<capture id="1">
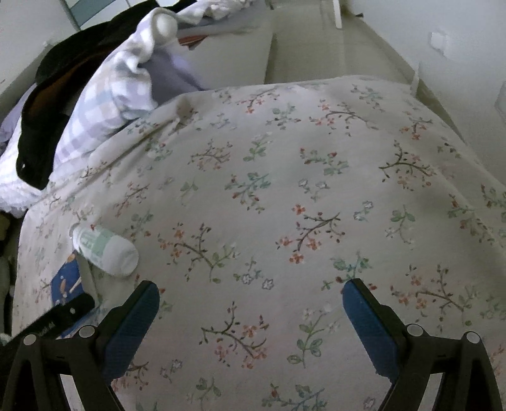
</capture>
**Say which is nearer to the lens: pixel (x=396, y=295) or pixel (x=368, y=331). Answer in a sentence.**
Of pixel (x=396, y=295) and pixel (x=368, y=331), the camera is closer to pixel (x=368, y=331).

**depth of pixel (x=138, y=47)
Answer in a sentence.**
Relative to the camera, pixel (x=138, y=47) sits at a depth of 17.4 centimeters.

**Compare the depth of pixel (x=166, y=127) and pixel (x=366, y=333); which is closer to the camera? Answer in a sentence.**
Looking at pixel (x=166, y=127) and pixel (x=366, y=333), what sits nearer the lens is pixel (x=366, y=333).

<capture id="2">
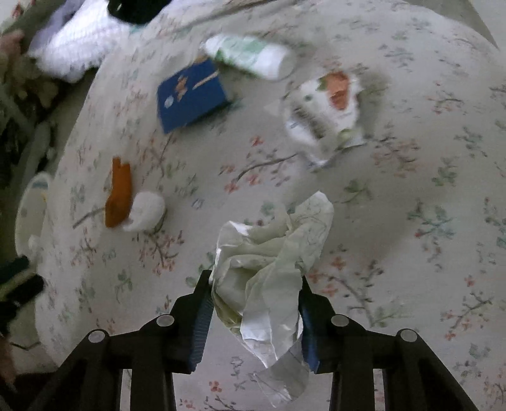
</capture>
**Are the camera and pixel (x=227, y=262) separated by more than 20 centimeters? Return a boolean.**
False

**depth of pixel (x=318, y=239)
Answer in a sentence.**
Pixel (x=318, y=239) appears at a camera distance of 10.8 centimeters.

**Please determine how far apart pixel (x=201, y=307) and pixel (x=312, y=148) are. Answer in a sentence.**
The distance from pixel (x=201, y=307) to pixel (x=312, y=148) is 13.3 centimeters.

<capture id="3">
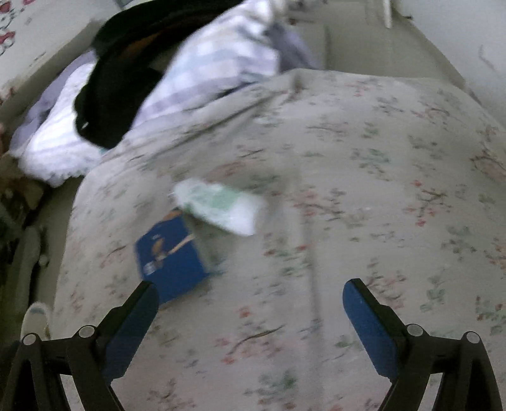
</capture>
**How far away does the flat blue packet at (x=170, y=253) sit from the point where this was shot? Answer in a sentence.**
The camera sees the flat blue packet at (x=170, y=253) at a depth of 18.0 centimeters.

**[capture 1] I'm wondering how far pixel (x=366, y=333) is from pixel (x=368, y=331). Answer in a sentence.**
Measured in 3D, the distance from pixel (x=368, y=331) to pixel (x=366, y=333) is 0.2 centimeters.

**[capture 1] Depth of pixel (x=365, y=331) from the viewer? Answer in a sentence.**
By my estimate, pixel (x=365, y=331) is 6.8 centimeters from the camera.

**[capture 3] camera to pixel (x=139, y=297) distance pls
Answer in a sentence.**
Pixel (x=139, y=297) appears at a camera distance of 8.2 centimeters.

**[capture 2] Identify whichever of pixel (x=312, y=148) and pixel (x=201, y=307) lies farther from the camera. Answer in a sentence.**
Of the pair pixel (x=312, y=148) and pixel (x=201, y=307), the one farther out is pixel (x=312, y=148).

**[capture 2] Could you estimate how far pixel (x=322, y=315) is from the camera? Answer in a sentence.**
Pixel (x=322, y=315) has a depth from the camera of 7.3 centimeters.

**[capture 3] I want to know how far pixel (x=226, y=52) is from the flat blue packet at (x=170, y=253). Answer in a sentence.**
The segment joining pixel (x=226, y=52) and the flat blue packet at (x=170, y=253) has a length of 23.4 centimeters.

